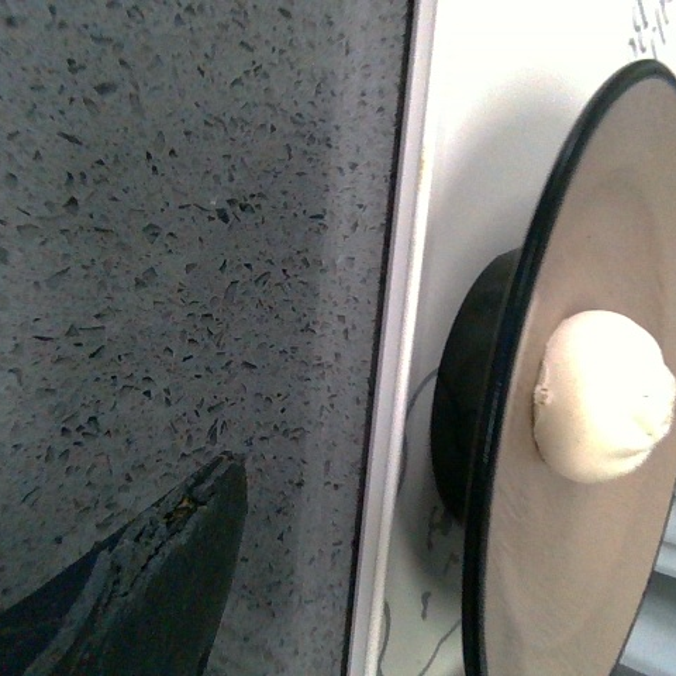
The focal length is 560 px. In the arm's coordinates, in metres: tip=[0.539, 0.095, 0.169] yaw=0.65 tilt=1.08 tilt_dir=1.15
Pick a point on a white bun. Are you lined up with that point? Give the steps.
White bun: at (603, 397)
Where the gripper would land if lowered straight down: (263, 432)
Error right in the image ≈ 0.080 m
Error up in the image ≈ 0.002 m
Image right, in the arm's axes = (cos(yaw), sin(yaw)) = (cos(0.65), sin(0.65)) = (0.796, 0.605)
Image up, in the arm's axes = (-sin(yaw), cos(yaw)) = (-0.605, 0.796)
Move = error right * image right + error up * image up = 0.080 * (0.796, 0.605) + 0.002 * (-0.605, 0.796) = (0.062, 0.050) m
Goal = tip + move = (0.539, 0.095) + (0.062, 0.050) = (0.601, 0.145) m
Length of the move = sqrt(0.062^2 + 0.050^2) = 0.080 m
Lined up (within 0.02 m)? 0.080 >= 0.02, so no
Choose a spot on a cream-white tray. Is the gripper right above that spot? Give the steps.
Cream-white tray: at (530, 83)
Where the gripper would land if lowered straight down: (263, 432)
Error right in the image ≈ 0.114 m
Error up in the image ≈ 0.110 m
Image right, in the arm's axes = (cos(yaw), sin(yaw)) = (cos(0.65), sin(0.65)) = (0.796, 0.605)
Image up, in the arm's axes = (-sin(yaw), cos(yaw)) = (-0.605, 0.796)
Move = error right * image right + error up * image up = 0.114 * (0.796, 0.605) + 0.110 * (-0.605, 0.796) = (0.024, 0.157) m
Goal = tip + move = (0.539, 0.095) + (0.024, 0.157) = (0.563, 0.252) m
Length of the move = sqrt(0.024^2 + 0.157^2) = 0.159 m
Lined up (within 0.02 m)? 0.159 >= 0.02, so no
